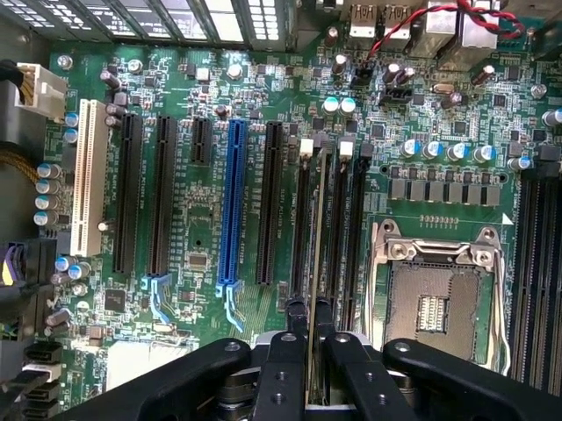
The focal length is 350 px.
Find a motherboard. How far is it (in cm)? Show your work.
Pixel: (194, 254)
Edges: (44, 225), (516, 216)
Size in the image = sqrt((516 - 44)^2 + (225 - 216)^2) = 472 px
True size ≈ 27.1 cm
Depth = focal length * true size / size in the image = 350 * 27.1 / 472 = 20.1 cm
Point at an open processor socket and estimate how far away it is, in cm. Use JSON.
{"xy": [435, 303], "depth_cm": 19.3}
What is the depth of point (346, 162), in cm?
18.2
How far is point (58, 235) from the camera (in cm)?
19.9
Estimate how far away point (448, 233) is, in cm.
19.4
